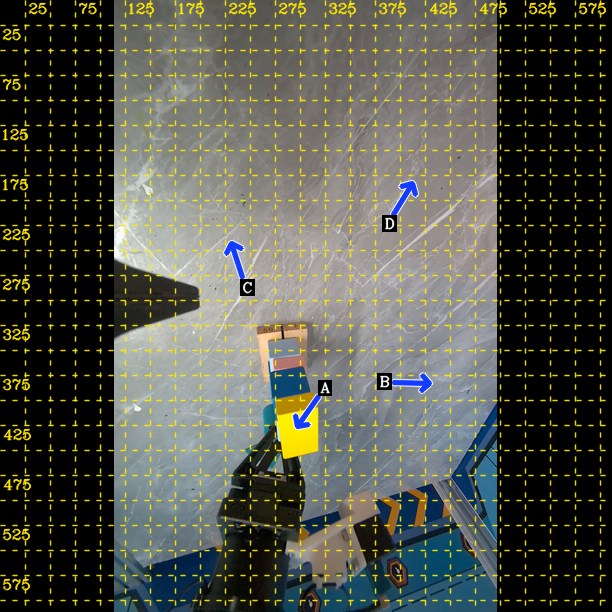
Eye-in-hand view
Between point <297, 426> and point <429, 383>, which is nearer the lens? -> Point <297, 426>.
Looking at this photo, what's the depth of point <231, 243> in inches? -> ~7.8 inches.
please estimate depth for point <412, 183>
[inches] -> ~8.2 inches.
